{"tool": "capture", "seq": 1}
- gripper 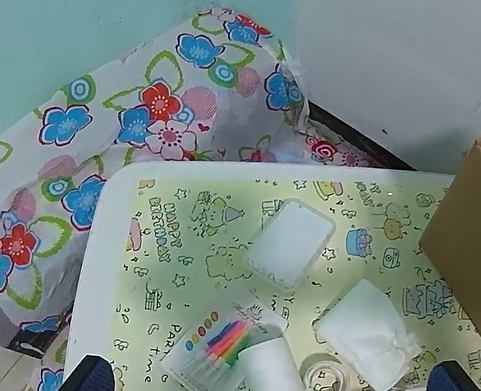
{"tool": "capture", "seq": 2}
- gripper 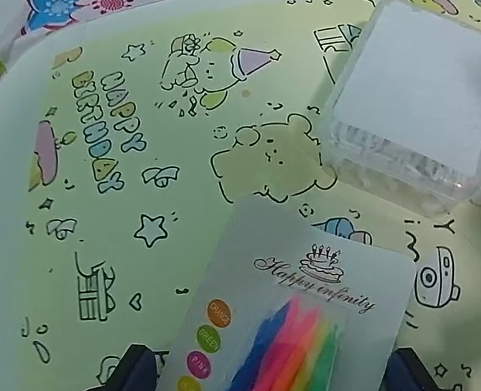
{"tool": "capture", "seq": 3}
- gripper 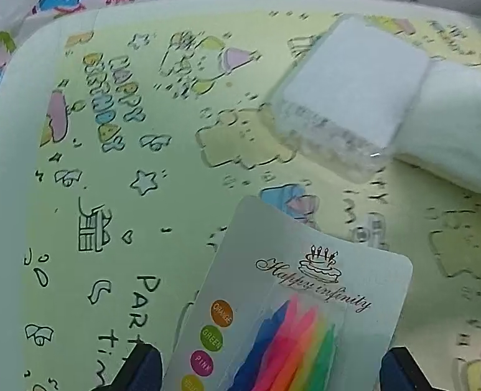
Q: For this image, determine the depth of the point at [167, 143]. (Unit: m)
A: roughly 0.188 m
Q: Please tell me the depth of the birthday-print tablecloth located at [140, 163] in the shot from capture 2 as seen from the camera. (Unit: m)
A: roughly 0.157 m
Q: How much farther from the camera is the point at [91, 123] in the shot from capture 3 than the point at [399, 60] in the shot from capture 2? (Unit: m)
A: 0.054 m
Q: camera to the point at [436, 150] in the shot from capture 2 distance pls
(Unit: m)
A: roughly 0.117 m
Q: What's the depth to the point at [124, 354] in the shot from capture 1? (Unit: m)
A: roughly 0.348 m
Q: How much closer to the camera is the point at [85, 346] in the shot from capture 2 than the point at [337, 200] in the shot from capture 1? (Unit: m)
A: 0.270 m
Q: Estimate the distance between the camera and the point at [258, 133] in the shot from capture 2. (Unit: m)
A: roughly 0.158 m
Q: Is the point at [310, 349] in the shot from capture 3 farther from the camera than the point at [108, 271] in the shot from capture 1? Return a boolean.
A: false
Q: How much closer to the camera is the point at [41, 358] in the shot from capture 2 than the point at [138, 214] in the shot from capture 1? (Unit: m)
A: 0.302 m
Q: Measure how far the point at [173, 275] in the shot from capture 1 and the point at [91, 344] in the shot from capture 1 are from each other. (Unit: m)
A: roughly 0.116 m
